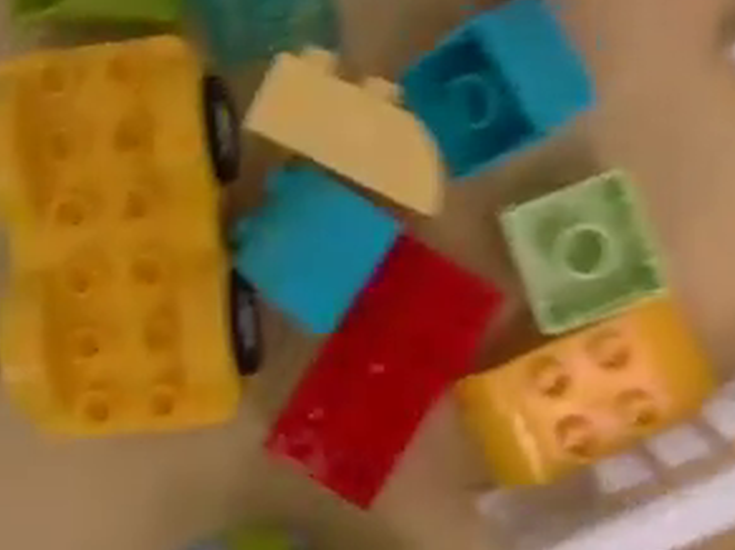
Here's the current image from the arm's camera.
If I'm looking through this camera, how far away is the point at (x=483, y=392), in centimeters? 24.9 cm or so.
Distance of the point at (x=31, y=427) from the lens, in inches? I'd say 10.7 in.
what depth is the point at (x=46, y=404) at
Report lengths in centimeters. Depth: 24.4 cm.
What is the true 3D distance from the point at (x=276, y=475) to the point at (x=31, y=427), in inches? Close to 2.7 in.
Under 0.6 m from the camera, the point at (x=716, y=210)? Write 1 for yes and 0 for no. 1
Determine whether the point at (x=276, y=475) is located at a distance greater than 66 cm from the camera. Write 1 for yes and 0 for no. 0
